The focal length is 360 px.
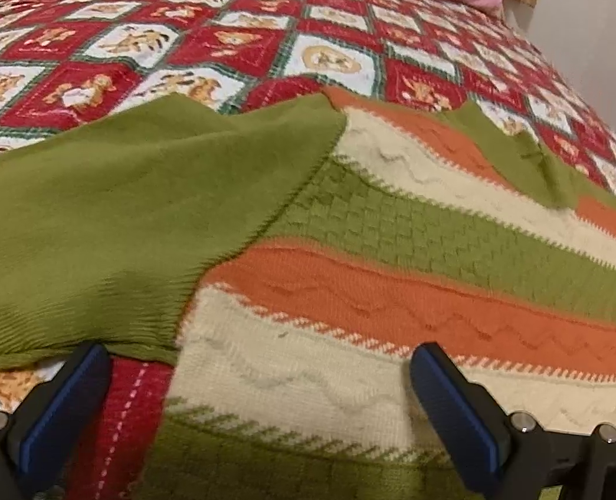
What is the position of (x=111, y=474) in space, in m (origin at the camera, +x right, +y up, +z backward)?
(-0.053, -0.065, -0.077)

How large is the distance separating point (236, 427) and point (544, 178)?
0.868 feet

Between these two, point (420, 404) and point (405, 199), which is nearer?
point (420, 404)

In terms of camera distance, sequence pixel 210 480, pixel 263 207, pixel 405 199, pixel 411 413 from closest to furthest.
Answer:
pixel 210 480 < pixel 411 413 < pixel 263 207 < pixel 405 199

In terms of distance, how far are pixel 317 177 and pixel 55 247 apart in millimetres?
107

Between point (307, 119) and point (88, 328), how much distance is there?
0.420ft

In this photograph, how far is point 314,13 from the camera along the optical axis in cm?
37.9

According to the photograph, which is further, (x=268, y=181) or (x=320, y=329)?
(x=268, y=181)

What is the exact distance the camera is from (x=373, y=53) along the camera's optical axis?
0.300 meters

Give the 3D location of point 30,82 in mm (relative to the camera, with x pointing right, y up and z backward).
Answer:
(-206, 130, -195)

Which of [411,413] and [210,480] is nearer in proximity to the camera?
[210,480]

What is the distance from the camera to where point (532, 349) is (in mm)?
126

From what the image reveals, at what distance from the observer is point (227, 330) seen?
0.303 feet

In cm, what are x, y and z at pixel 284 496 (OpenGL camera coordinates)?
(-0.4, -6.2, -7.7)

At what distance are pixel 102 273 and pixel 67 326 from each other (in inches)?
0.83

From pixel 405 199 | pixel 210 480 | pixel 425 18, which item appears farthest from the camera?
pixel 425 18

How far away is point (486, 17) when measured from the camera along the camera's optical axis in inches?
31.86

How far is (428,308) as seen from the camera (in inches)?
4.95

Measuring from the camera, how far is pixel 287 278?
117 millimetres

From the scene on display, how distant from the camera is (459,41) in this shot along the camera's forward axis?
1.542 feet

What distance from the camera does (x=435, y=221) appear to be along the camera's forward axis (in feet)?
0.522

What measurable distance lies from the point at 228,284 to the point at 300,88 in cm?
17.3

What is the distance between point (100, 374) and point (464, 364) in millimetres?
117
